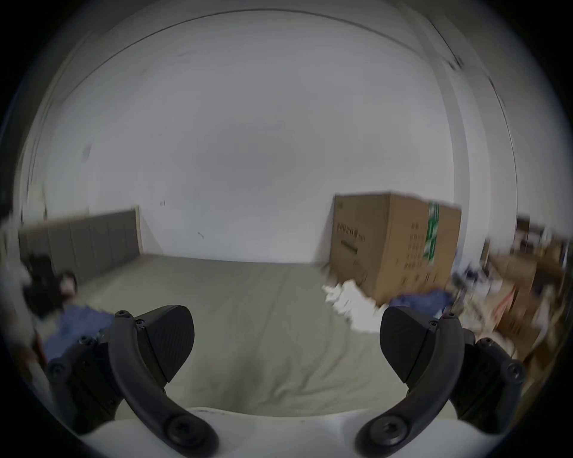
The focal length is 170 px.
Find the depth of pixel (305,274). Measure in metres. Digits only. 0.979
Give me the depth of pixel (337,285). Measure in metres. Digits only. 0.798
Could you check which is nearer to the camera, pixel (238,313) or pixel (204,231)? pixel (238,313)
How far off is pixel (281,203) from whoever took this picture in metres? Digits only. 1.118
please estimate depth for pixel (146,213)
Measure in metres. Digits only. 1.046
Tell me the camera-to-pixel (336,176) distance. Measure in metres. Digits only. 1.110
